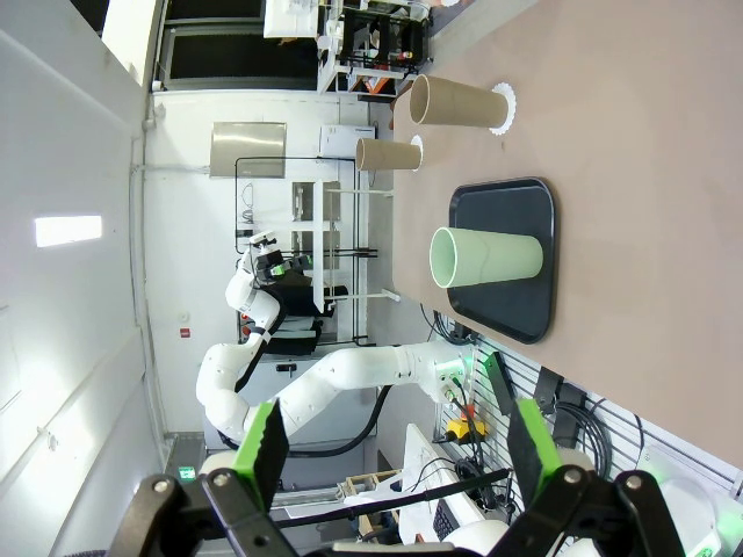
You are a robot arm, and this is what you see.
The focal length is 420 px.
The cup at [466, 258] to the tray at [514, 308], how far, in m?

Best guess: 0.190 m.

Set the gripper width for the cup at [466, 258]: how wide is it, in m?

0.072 m, roughly.

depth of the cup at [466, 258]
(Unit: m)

Close to 0.552 m.

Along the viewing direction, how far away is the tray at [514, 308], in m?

That's 0.681 m.

